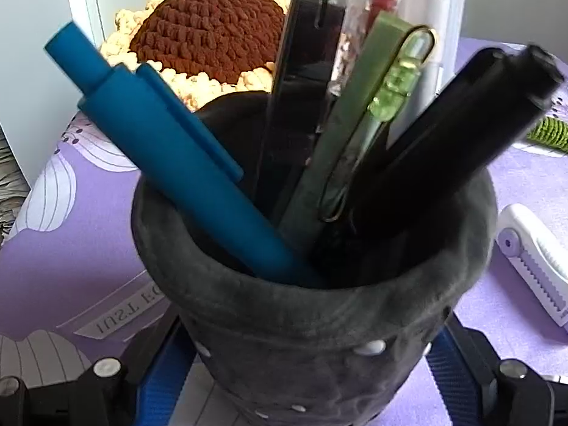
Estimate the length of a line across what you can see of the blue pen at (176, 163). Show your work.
Physical size ≈ 1.4 cm
Opposite edges: (153, 186), (210, 132)
Apparent size = √((210 - 153)² + (186 - 132)²) = 79 px
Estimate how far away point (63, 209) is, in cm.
19.4
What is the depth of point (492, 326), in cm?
14.8
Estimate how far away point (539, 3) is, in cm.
60.6
